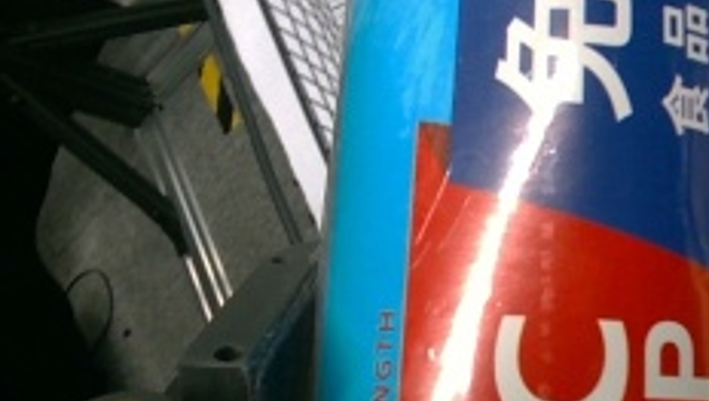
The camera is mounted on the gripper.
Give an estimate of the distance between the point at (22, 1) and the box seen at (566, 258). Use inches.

57.7

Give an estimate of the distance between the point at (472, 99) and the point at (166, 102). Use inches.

58.7

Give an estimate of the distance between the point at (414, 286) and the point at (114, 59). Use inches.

66.4

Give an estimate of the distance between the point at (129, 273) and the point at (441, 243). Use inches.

59.0

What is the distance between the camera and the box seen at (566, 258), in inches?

2.5

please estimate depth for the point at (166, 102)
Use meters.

1.495

